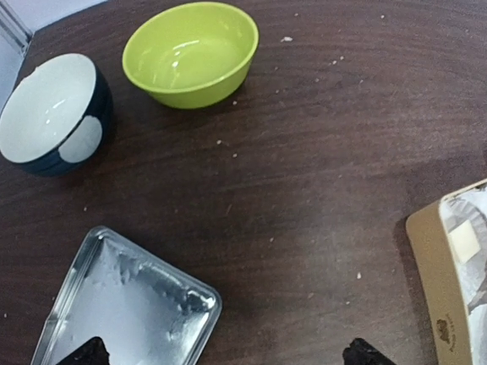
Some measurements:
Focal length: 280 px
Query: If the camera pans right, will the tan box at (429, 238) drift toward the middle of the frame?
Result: yes
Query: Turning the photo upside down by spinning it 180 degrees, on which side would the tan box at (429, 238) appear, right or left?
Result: left
